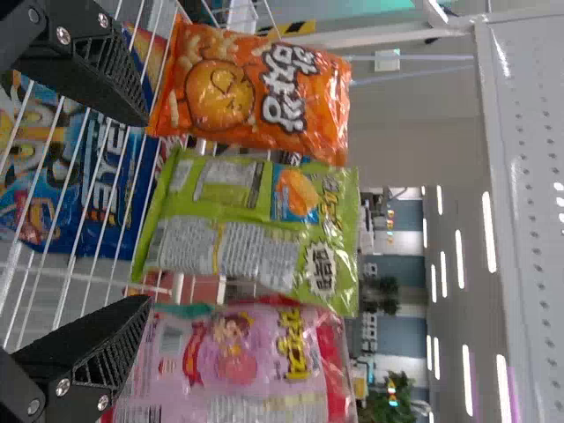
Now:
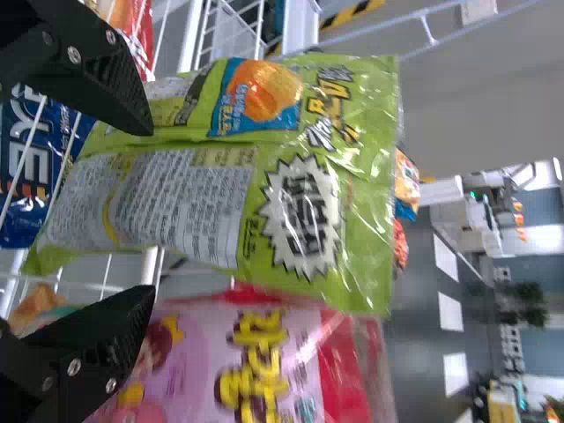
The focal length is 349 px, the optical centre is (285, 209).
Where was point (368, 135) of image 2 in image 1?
[347, 225]
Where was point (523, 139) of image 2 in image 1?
[403, 169]
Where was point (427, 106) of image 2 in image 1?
hidden
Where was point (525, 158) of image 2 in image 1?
[403, 183]
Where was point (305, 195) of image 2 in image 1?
[323, 260]
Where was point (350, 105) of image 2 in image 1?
[338, 207]
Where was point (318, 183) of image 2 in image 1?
[328, 254]
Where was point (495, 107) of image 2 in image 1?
[388, 142]
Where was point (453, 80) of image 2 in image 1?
[361, 115]
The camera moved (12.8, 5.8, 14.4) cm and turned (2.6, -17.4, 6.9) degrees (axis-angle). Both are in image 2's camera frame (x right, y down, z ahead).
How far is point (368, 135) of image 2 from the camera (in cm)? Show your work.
Match in image 1: (347, 225)
Lens distortion: small
Without the rotation = (347, 225) rotated by (-2.6, 17.4, -6.9) degrees = (469, 228)
Shift in x = 469 − 368 = 101 px
Pixels from centre = 469 − 285 = 184 px
Depth = (focal length × move right − pixels from centre × move ahead) ÷ shift = (349 × 12.8 − 184 × 14.4) ÷ 101 = (4467.2 − 2649.6) ÷ 101 = 1817.6 ÷ 101 = 18.0 cm
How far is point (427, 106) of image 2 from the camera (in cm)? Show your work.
Match in image 1: hidden, so can't triangulate
Estimated depth ≈ 144.9 cm
